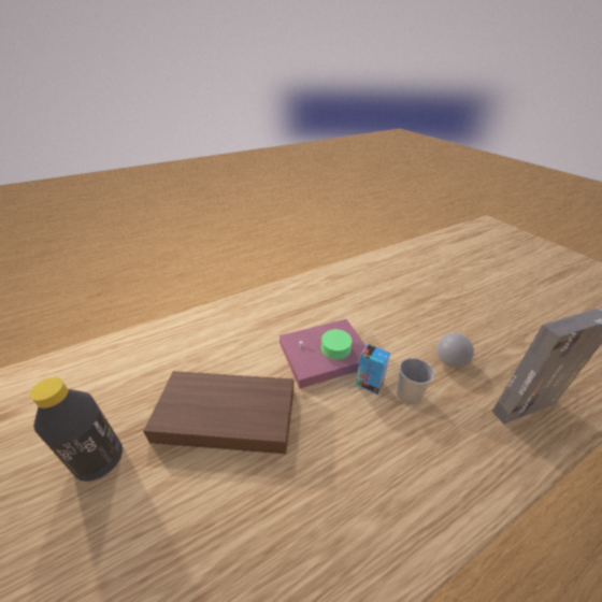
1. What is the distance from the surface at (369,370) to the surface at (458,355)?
149 millimeters
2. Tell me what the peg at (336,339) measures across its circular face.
49 millimeters
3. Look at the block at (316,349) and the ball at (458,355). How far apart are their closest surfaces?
104 millimeters
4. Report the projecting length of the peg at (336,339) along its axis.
21 millimeters
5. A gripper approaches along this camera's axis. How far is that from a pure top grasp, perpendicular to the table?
52°
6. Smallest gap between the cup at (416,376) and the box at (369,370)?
18 millimeters
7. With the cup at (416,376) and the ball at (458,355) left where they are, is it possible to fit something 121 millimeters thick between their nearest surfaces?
no
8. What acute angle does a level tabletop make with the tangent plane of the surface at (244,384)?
0°
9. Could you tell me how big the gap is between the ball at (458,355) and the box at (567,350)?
72 millimeters
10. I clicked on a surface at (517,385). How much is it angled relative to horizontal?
90°
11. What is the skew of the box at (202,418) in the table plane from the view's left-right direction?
5°
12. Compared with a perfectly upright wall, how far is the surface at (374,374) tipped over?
0°
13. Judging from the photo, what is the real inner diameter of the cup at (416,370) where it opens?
45 millimeters
